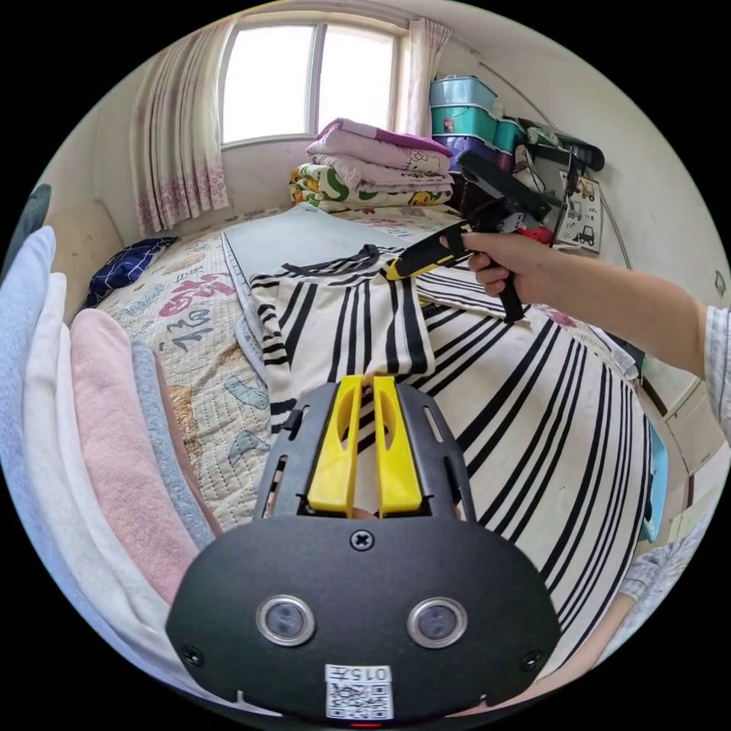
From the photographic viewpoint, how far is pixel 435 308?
352mm

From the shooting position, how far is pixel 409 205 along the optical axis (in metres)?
1.12

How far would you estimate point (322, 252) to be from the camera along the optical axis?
0.52 meters

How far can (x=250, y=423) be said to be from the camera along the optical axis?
22.4 centimetres

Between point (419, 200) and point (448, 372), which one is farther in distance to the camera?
point (419, 200)

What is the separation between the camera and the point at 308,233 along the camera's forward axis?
66.5 cm

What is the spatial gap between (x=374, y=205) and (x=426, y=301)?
3.619 feet

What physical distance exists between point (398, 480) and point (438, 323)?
29.8 cm

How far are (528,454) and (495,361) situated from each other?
0.14 m

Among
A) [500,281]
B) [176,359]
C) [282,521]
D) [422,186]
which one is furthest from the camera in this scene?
[422,186]

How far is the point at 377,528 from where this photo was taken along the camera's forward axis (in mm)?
48

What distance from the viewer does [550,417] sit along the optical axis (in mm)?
205

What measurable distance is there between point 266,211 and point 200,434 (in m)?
1.82

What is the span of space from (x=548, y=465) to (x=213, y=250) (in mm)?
1115

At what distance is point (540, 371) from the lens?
25.8 centimetres

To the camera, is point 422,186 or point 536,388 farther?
point 422,186

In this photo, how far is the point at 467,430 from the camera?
201 mm

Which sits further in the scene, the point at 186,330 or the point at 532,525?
the point at 186,330

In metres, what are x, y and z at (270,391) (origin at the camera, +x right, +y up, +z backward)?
(-0.114, -0.022, -0.238)

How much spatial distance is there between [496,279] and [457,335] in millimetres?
117

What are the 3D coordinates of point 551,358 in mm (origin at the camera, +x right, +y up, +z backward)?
(310, 24, -278)

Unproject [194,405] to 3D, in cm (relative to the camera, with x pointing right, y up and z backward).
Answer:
(-23.5, -4.4, -23.4)

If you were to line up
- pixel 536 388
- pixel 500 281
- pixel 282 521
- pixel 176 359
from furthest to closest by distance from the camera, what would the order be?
pixel 176 359 > pixel 536 388 > pixel 500 281 > pixel 282 521
